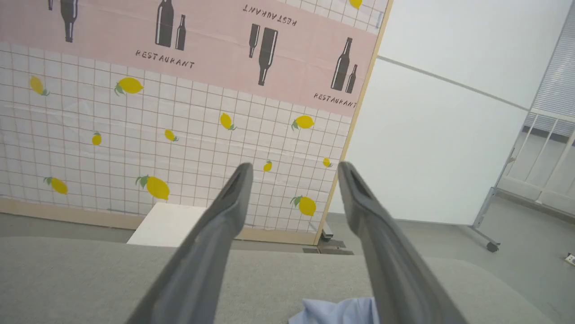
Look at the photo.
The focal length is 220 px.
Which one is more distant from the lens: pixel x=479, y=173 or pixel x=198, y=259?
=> Pixel x=479, y=173
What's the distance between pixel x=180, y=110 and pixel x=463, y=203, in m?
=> 1.65 m
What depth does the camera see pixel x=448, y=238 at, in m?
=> 1.34 m
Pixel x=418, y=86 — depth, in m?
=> 1.04 m
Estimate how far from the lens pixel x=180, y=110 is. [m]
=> 0.73 m
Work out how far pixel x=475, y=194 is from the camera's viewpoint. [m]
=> 1.34 m
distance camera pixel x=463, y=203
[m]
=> 1.34 m
